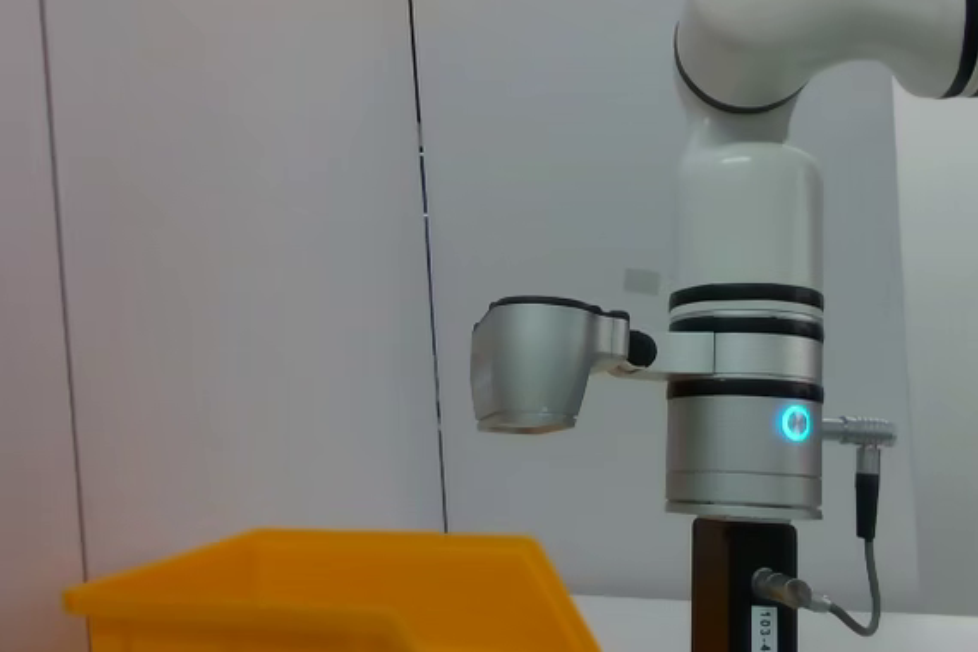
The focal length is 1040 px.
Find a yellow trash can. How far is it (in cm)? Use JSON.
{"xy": [345, 627], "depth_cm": 42.7}
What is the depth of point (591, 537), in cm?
88.5
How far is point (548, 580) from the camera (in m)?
0.535
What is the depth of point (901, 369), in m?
0.799
